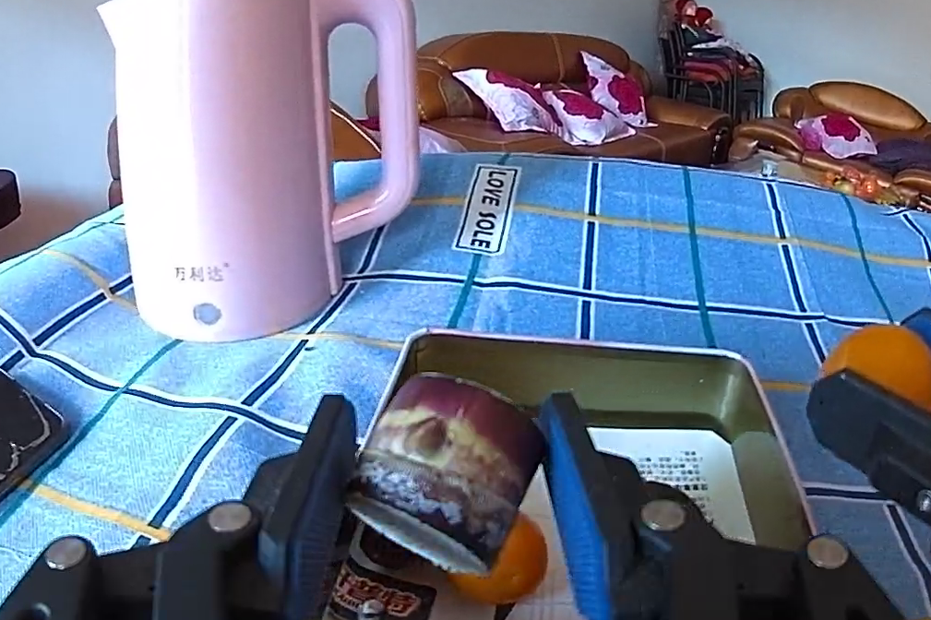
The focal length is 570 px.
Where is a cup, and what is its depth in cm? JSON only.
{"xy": [449, 458], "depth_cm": 9.6}
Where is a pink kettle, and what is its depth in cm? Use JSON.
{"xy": [233, 224], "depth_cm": 29.4}
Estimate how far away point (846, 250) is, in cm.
36.8
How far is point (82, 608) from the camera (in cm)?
5.2
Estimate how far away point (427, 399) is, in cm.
10.4
